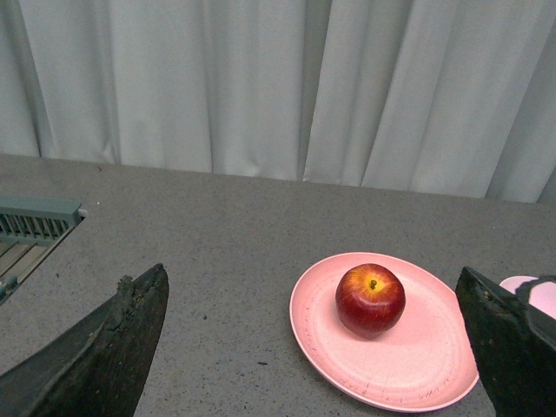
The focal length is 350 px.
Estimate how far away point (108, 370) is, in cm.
7.0
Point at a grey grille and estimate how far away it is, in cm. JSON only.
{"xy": [34, 221], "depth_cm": 63.2}
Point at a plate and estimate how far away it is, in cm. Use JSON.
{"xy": [416, 356], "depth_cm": 40.1}
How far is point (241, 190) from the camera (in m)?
0.716
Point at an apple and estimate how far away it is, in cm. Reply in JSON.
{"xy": [369, 300], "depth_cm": 38.5}
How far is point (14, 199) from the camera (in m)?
0.639
